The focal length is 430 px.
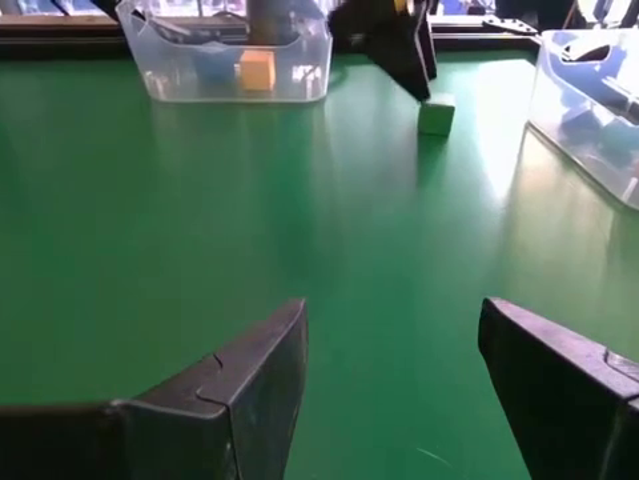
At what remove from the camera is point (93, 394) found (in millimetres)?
214

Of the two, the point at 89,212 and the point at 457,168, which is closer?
the point at 89,212

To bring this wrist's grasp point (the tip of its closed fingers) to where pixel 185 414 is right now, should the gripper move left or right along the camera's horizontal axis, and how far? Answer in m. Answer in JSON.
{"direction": "left", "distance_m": 0.036}

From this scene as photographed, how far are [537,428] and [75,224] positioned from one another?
31.2 centimetres

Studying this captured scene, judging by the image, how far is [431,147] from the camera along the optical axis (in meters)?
0.40

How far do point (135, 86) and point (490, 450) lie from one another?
48.3 centimetres

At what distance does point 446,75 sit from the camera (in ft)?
1.78

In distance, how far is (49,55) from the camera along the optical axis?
0.54m

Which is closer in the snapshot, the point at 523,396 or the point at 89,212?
the point at 523,396

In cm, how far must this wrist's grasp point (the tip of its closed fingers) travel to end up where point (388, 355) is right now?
12.9

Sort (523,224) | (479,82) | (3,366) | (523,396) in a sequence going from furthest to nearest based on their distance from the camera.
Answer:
(479,82)
(523,224)
(3,366)
(523,396)

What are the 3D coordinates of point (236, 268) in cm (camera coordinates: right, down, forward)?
(-5.1, 1.8, 27.8)

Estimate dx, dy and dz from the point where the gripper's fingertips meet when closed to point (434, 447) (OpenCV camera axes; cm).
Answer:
(3.1, 7.4, 8.4)

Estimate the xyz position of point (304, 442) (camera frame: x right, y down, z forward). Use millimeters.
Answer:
(-6, 90, 194)

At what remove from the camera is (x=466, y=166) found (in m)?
0.38

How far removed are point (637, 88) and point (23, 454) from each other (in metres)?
0.60

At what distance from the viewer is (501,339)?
91 millimetres

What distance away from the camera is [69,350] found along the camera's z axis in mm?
232

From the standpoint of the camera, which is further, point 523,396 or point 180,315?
point 180,315

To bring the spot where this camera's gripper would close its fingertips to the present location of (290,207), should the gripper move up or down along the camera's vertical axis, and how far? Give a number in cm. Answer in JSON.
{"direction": "up", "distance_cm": 4.3}

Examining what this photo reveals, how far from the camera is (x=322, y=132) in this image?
417 mm

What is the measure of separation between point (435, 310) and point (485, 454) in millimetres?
84

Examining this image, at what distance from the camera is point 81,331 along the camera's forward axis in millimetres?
242

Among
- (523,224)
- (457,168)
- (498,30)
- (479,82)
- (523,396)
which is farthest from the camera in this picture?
(498,30)

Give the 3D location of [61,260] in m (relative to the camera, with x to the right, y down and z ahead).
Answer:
(-0.157, 0.013, 0.283)

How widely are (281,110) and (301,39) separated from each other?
7.0 centimetres

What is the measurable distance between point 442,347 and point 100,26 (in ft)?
1.88
